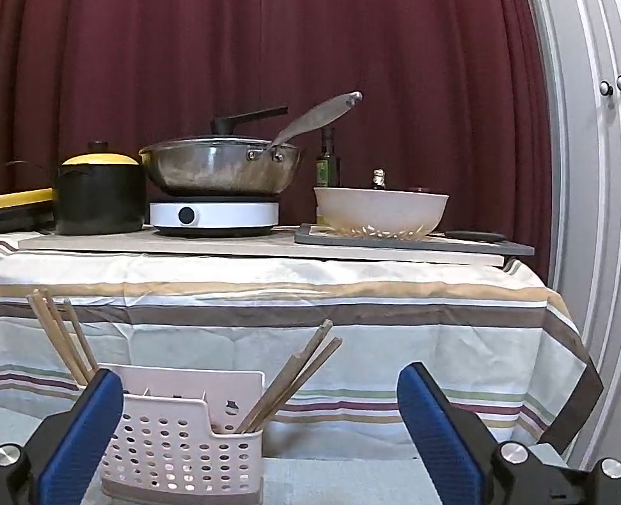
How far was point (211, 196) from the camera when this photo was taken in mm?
643

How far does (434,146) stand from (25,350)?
1.075 m

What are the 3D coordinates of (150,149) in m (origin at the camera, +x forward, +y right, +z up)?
(0.656, -0.287, 0.192)

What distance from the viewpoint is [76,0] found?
3.001 ft

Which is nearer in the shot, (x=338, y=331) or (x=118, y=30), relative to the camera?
(x=338, y=331)

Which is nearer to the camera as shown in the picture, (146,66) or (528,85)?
(528,85)

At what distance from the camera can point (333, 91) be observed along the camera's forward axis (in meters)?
1.012

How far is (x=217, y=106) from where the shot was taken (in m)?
1.046

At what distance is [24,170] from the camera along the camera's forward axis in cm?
98.5

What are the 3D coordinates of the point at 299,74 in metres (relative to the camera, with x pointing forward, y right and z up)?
(0.996, -0.019, 0.486)

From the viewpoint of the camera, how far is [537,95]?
836 millimetres

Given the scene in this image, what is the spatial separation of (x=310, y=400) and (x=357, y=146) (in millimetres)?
713

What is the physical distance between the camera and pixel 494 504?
66 mm

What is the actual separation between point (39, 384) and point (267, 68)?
3.081ft

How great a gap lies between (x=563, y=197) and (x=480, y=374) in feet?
2.331

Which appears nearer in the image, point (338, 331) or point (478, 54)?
point (338, 331)

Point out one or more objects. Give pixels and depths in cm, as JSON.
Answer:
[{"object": "pink perforated utensil basket", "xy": [178, 452], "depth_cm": 33.1}]

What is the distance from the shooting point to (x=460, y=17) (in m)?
0.922
